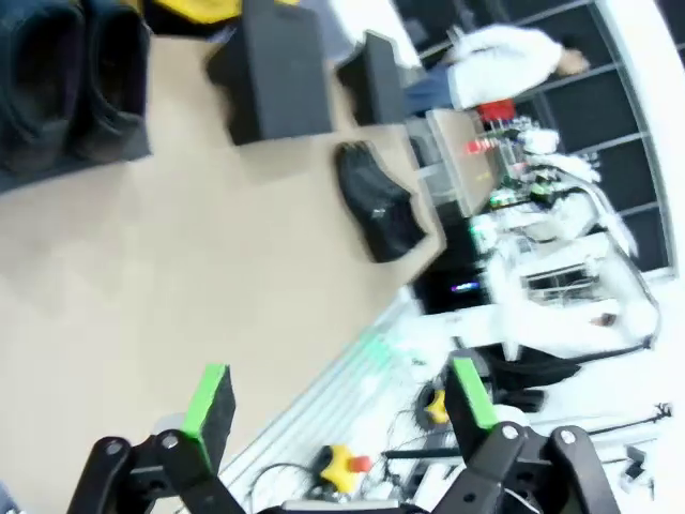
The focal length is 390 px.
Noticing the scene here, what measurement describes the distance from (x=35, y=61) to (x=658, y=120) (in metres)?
4.165

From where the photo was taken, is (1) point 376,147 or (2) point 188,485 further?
(1) point 376,147

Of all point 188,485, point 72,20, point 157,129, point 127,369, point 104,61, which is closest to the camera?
point 188,485

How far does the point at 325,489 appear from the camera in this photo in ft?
2.221

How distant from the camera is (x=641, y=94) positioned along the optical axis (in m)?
2.594

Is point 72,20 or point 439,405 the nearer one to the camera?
point 72,20

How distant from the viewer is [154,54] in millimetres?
471

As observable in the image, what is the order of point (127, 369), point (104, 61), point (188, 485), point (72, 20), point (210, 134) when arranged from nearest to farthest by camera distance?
point (188, 485)
point (72, 20)
point (104, 61)
point (127, 369)
point (210, 134)

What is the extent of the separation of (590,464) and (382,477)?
0.866 meters

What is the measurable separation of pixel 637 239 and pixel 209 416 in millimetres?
4489

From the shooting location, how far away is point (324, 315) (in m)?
0.655

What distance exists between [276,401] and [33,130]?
1.472 feet

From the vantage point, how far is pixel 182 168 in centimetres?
48.2

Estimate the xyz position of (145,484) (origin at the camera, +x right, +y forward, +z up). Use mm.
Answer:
(-57, 89, -64)

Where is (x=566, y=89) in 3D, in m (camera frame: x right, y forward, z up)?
(2.276, 3.197, 1.756)

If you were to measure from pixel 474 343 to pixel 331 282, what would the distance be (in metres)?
0.504

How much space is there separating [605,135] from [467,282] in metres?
2.445

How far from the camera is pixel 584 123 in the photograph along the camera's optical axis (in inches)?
127.31

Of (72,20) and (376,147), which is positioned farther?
(376,147)

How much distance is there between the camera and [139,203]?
42.0cm

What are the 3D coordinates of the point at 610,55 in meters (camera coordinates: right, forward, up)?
(2.684, 2.805, 2.074)

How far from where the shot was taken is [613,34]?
2.577 m

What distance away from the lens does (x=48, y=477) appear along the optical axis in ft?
0.817
